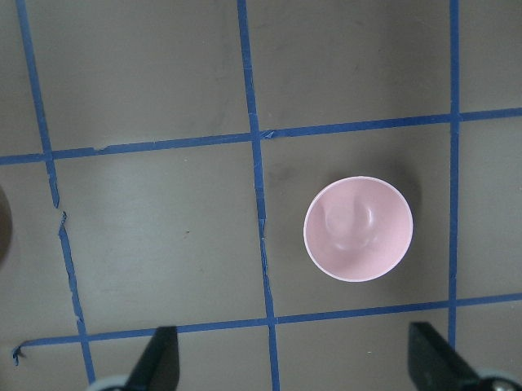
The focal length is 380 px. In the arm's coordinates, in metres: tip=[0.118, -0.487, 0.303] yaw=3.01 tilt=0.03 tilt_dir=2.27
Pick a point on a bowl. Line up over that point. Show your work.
Bowl: pixel (357, 230)
Spot straight below the gripper: (268, 212)
Gap right in the picture ≈ 0.109 m
Gap up in the picture ≈ -0.025 m
Picture right, in the arm's axes = (cos(yaw), sin(yaw)) = (cos(3.01), sin(3.01)) = (-0.991, 0.131)
Picture up, in the arm's axes = (-sin(yaw), cos(yaw)) = (-0.131, -0.991)
Move = gap right × picture right + gap up × picture up = 0.109 × (-0.991, 0.131) + (-0.025) × (-0.131, -0.991) = (-0.105, 0.039) m
New position = tip + move = (0.118, -0.487) + (-0.105, 0.039) = (0.013, -0.448) m
Length of the move = √((-0.105)² + 0.039²) = 0.112 m
Lined up already (within 0.02 m)? 0.112 ≥ 0.02, so no
